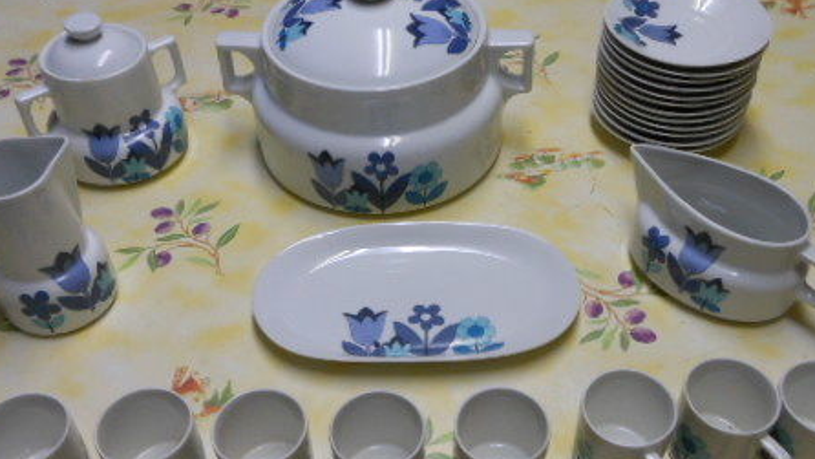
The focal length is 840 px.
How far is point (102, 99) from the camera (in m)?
0.69
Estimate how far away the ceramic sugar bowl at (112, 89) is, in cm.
75.4
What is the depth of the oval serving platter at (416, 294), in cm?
64.1
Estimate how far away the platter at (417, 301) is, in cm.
64.1
